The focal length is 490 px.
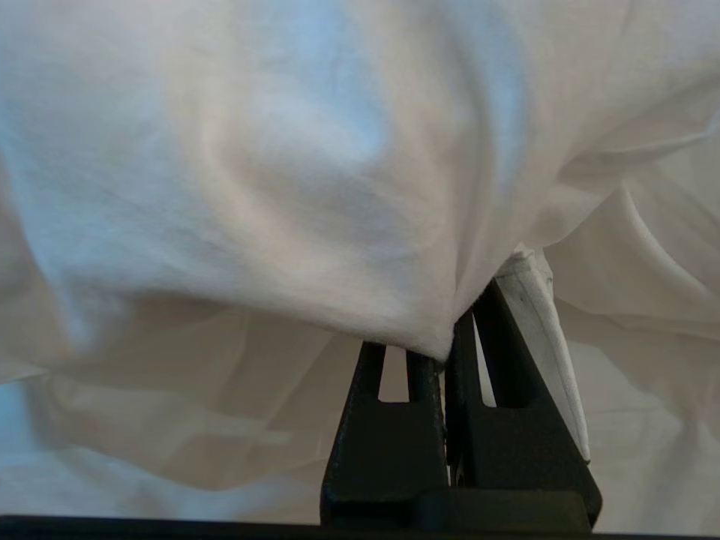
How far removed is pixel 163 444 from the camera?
0.583 feet

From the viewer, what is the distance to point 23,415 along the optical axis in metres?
0.179

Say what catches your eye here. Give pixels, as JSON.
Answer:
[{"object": "duvet", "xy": [283, 188]}]

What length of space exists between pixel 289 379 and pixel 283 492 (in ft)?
0.145

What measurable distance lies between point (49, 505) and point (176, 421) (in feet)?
0.182

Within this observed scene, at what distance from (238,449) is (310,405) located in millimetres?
32

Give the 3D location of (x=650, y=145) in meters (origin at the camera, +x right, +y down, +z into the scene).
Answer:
(0.066, -0.028, 0.107)

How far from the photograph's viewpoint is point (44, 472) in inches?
7.00

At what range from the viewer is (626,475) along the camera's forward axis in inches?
7.40

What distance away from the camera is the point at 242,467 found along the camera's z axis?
0.182 m

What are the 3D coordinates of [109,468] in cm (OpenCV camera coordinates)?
(-9.0, 7.2, 18.0)

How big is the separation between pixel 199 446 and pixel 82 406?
4.1cm

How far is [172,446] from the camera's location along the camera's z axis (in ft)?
0.585

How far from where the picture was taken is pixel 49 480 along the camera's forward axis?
0.178 metres

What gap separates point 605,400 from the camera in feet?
0.555
